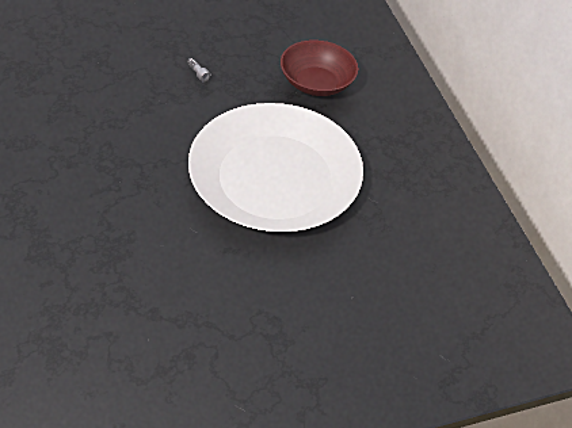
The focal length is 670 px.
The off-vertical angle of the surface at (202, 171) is 56 deg.
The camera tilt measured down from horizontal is 51 deg.
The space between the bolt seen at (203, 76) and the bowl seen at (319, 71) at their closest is 4.3 inches.
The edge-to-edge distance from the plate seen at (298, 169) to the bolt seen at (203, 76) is 4.0 inches.
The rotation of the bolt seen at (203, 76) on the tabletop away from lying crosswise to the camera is 53 deg.
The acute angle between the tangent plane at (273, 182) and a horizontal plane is 0 deg.
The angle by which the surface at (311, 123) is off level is 35 deg.
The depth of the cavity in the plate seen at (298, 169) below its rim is 1.0 inches.
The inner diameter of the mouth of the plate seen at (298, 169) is 9.2 inches.
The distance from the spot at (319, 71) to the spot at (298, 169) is 8.7 inches.
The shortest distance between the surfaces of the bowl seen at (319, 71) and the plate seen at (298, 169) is 1.5 inches.
